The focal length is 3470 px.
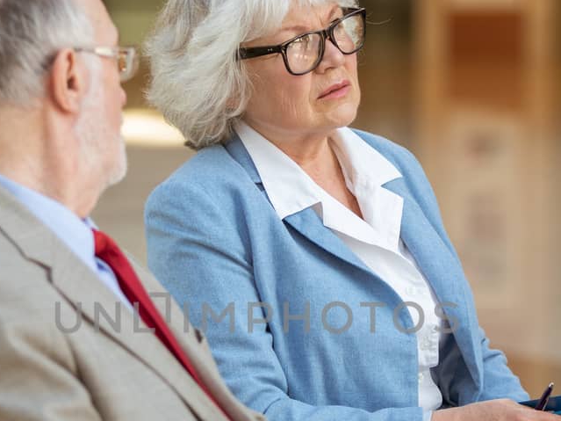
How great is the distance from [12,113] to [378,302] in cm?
169

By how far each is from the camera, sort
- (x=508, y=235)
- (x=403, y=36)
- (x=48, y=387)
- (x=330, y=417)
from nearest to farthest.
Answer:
(x=48, y=387), (x=330, y=417), (x=508, y=235), (x=403, y=36)

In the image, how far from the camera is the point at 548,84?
41.3 m

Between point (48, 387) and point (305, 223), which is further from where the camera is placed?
point (305, 223)

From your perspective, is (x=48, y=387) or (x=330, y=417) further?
(x=330, y=417)

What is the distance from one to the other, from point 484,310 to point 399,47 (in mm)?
39812

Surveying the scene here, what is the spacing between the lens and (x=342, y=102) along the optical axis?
20.2ft

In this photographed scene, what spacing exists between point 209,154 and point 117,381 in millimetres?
1864

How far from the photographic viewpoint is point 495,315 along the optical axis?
15157 millimetres

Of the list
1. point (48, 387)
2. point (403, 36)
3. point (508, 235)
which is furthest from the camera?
point (403, 36)

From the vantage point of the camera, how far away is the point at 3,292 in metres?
4.24

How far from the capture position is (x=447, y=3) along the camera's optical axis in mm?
49472

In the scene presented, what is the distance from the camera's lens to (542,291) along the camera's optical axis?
16271mm

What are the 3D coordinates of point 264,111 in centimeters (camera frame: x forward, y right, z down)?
(620, -3, -18)

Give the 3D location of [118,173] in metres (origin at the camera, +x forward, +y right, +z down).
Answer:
(4.83, -0.22, -0.05)

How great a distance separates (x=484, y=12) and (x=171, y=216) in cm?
4360

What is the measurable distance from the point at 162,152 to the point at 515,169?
3.13 meters

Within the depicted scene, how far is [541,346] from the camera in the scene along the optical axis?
13.9 meters

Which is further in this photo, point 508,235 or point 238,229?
point 508,235

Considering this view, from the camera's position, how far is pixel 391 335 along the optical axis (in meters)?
6.10

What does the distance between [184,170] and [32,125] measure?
163cm

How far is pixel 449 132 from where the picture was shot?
2953 centimetres

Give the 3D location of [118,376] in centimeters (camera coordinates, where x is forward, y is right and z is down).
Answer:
(442, -21, 21)
